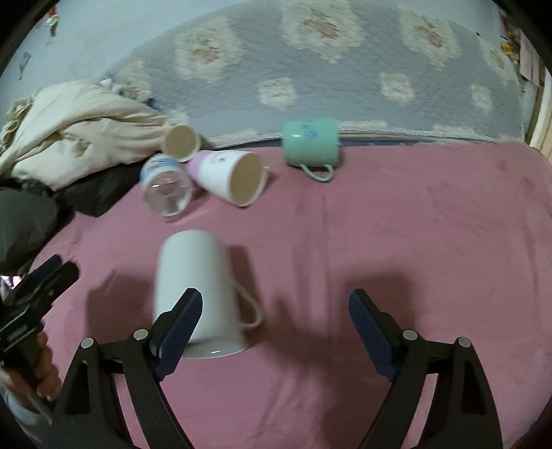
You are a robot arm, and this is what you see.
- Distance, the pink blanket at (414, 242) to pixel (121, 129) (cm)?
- 57.4 cm
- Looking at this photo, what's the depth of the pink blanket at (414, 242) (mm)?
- 221 mm
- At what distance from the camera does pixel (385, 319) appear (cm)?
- 8.1 cm
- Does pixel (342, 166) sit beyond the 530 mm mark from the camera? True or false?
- false
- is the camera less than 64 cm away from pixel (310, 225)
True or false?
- true
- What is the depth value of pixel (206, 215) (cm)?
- 30.5 cm
